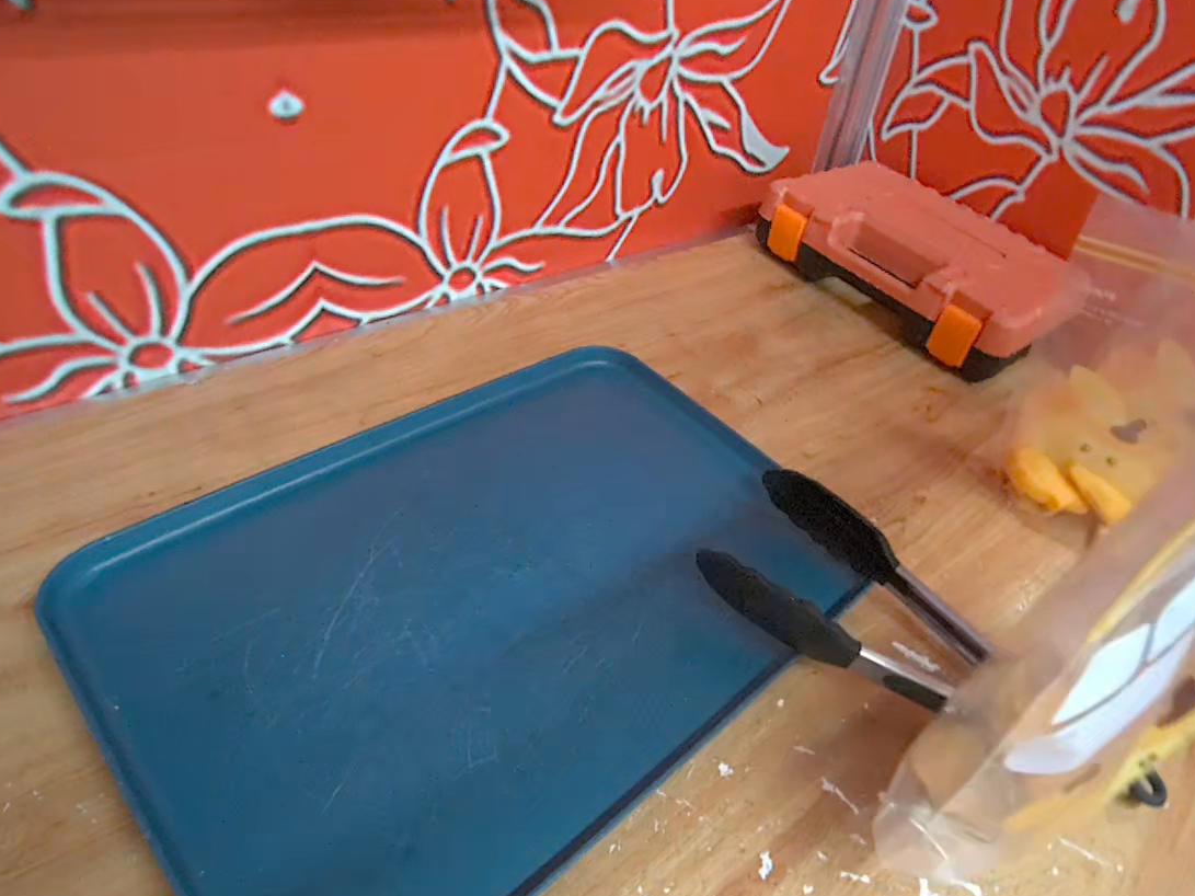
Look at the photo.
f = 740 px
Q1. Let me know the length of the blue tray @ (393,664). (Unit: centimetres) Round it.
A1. 39

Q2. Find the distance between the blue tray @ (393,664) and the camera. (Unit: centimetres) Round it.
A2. 36

